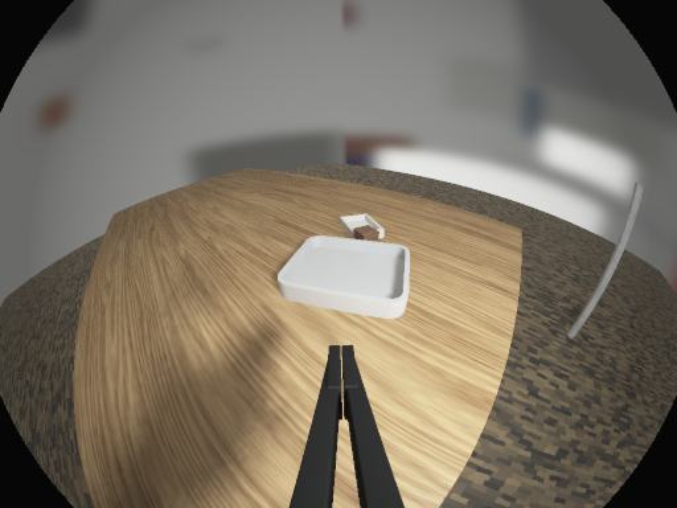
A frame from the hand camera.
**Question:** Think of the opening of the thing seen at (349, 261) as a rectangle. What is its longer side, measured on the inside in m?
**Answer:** 0.177 metres

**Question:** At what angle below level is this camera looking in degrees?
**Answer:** 31°

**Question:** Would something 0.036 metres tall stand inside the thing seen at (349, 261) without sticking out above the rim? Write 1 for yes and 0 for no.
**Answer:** 0

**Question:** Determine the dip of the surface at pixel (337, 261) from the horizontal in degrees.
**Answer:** 0°

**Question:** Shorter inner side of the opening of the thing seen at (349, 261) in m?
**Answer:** 0.145 metres

